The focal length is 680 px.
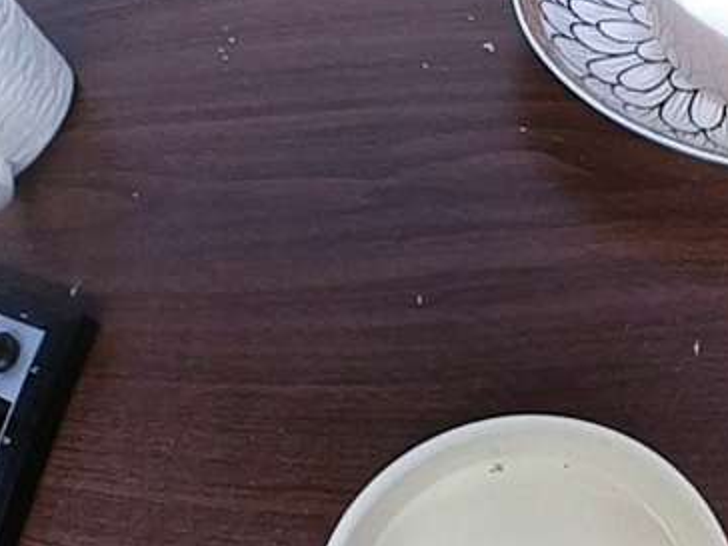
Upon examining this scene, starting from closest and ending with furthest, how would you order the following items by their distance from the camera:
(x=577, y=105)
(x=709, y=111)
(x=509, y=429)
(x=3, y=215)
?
(x=509, y=429) < (x=709, y=111) < (x=577, y=105) < (x=3, y=215)

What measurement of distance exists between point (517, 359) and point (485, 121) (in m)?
0.112

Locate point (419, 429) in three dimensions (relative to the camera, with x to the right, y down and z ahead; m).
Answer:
(0.019, 0.055, 0.237)

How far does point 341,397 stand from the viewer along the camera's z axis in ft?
0.815

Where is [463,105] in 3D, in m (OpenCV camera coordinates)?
(0.043, -0.076, 0.299)

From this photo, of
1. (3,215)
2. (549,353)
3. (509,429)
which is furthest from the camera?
(3,215)

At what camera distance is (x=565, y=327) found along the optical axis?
0.797 ft

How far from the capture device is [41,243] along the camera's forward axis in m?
0.312

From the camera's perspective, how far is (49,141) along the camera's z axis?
338 mm

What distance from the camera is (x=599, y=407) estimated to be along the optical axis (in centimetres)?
22.7

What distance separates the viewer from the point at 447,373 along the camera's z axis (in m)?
0.245

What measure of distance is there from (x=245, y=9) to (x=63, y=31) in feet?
0.426

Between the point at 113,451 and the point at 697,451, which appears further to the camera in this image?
the point at 113,451

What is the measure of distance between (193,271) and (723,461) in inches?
8.81

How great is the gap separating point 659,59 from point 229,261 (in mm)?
212

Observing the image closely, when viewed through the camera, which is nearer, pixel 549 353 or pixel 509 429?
pixel 509 429

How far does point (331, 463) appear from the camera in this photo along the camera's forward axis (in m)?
0.238

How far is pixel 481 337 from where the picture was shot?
0.814 feet

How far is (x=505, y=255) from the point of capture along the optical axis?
261 mm

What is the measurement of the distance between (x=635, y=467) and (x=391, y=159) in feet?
0.547

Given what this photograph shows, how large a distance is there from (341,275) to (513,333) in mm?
72

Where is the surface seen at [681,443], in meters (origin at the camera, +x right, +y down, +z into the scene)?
(0.111, 0.060, 0.215)

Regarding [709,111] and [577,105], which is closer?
[709,111]
